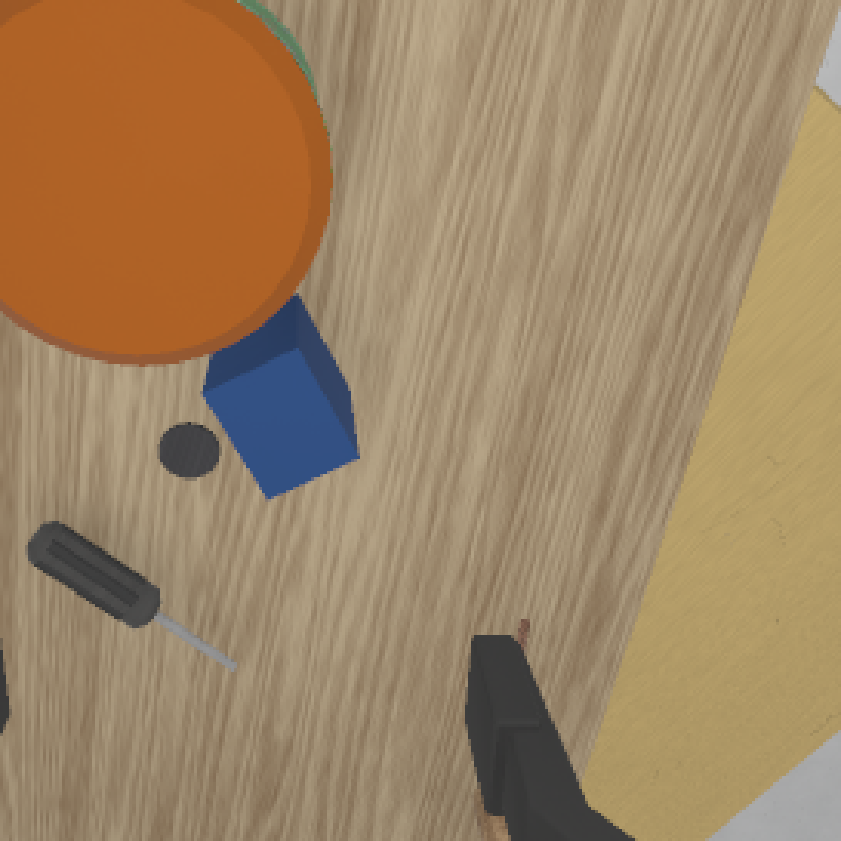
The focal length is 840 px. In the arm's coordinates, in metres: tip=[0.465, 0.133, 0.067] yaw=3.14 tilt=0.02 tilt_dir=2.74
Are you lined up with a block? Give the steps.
Block: at (284, 402)
Spot straight below the gripper: (263, 366)
Error right in the image ~ 0.006 m
Error up in the image ~ -0.011 m
Image right, in the arm's axes = (cos(yaw), sin(yaw)) = (cos(3.14), sin(3.14)) = (-1.000, 0.002)
Image up, in the arm's axes = (-sin(yaw), cos(yaw)) = (-0.002, -1.000)
Move = error right * image right + error up * image up = 0.006 * (-1.000, 0.002) + (-0.011) * (-0.002, -1.000) = (-0.006, 0.011) m
New position = tip + move = (0.465, 0.133) + (-0.006, 0.011) = (0.459, 0.144) m
Length of the move = sqrt((-0.006)**2 + 0.011**2) = 0.013 m
Lined up (within 0.02 m)? 0.013 < 0.02, so yes
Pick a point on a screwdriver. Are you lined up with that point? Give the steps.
Screwdriver: at (106, 583)
Spot straight below the gripper: (263, 366)
Error right in the image ~ -0.056 m
Error up in the image ~ -0.096 m
Image right, in the arm's axes = (cos(yaw), sin(yaw)) = (cos(3.14), sin(3.14)) = (-1.000, 0.002)
Image up, in the arm's axes = (-sin(yaw), cos(yaw)) = (-0.002, -1.000)
Move = error right * image right + error up * image up = -0.056 * (-1.000, 0.002) + (-0.096) * (-0.002, -1.000) = (0.056, 0.096) m
New position = tip + move = (0.465, 0.133) + (0.056, 0.096) = (0.521, 0.229) m
Length of the move = sqrt(0.056**2 + 0.096**2) = 0.111 m
Lined up (within 0.02 m)? 0.111 >= 0.02, so no
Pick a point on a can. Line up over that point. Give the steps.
Can: at (130, 161)
Spot straight below the gripper: (263, 366)
Error right in the image ~ -0.021 m
Error up in the image ~ 0.067 m
Image right, in the arm's axes = (cos(yaw), sin(yaw)) = (cos(3.14), sin(3.14)) = (-1.000, 0.002)
Image up, in the arm's axes = (-sin(yaw), cos(yaw)) = (-0.002, -1.000)
Move = error right * image right + error up * image up = -0.021 * (-1.000, 0.002) + 0.067 * (-0.002, -1.000) = (0.021, -0.067) m
New position = tip + move = (0.465, 0.133) + (0.021, -0.067) = (0.486, 0.066) m
Length of the move = sqrt(0.021**2 + (-0.067)**2) = 0.070 m
Lined up already (within 0.02 m)? 0.070 >= 0.02, so no
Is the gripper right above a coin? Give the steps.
Coin: at (189, 451)
Spot straight below the gripper: (263, 366)
Error right in the image ~ -0.027 m
Error up in the image ~ -0.052 m
Image right, in the arm's axes = (cos(yaw), sin(yaw)) = (cos(3.14), sin(3.14)) = (-1.000, 0.002)
Image up, in the arm's axes = (-sin(yaw), cos(yaw)) = (-0.002, -1.000)
Move = error right * image right + error up * image up = -0.027 * (-1.000, 0.002) + (-0.052) * (-0.002, -1.000) = (0.027, 0.052) m
New position = tip + move = (0.465, 0.133) + (0.027, 0.052) = (0.492, 0.185) m
Length of the move = sqrt(0.027**2 + 0.052**2) = 0.059 m
Lined up (within 0.02 m)? 0.059 >= 0.02, so no
